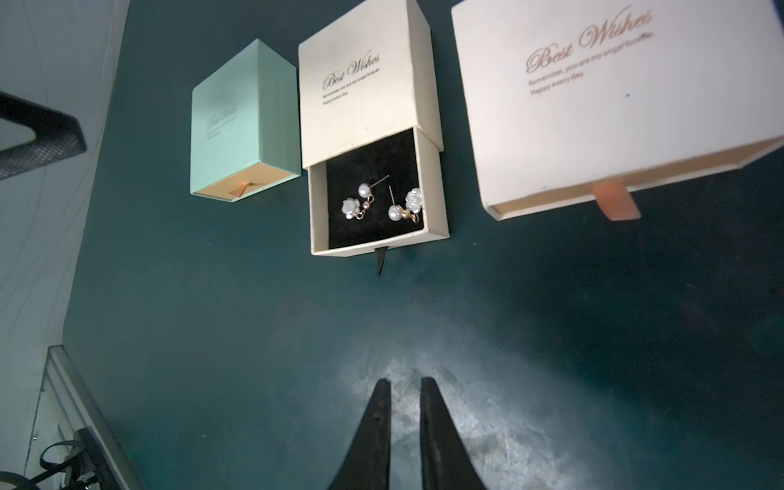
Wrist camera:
Q1. What's the left/right, up/down, in/out move that gets the jaws onto the mint-green square box located at (246, 159), in centimetres?
A1. Left by 11.3 cm, up by 4.9 cm, forward by 14.2 cm

Q2. Does the end effector need a leftward or rightward shift to align with the cream cardboard drawer-style box located at (619, 94)?
A2. Right

Q3. Compute the distance along the gripper's forward axis from the finger tips to the cream cardboard drawer-style box located at (619, 94). In centimetres, please.
A3. 5.1 cm

Q4. Homework: given the wrist camera view, must the robot's hand move up or down to point directly at the cream cardboard drawer-style box located at (619, 94)?
A4. Up

